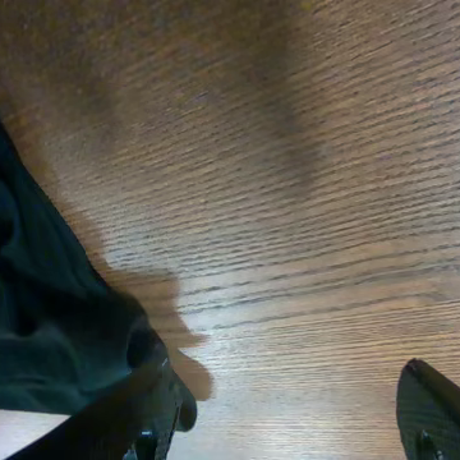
[request] how far to the long black fabric garment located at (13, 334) from the fingertips
Answer in centimetres. Digits only.
[reply] 14.0
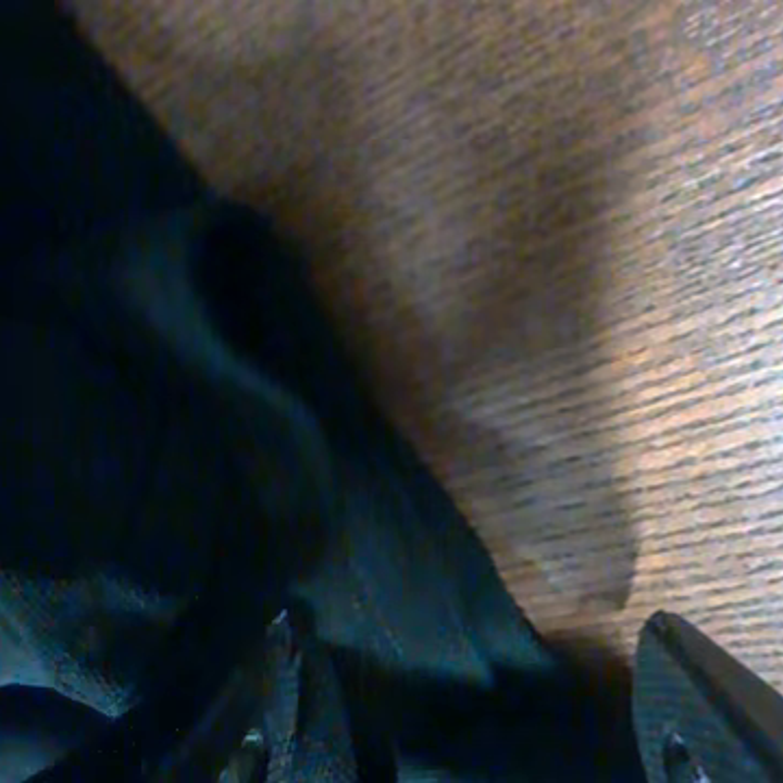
[request] how far to the long black fabric garment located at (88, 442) from the fingertips
Answer in centimetres. Digits only.
[reply] 6.0
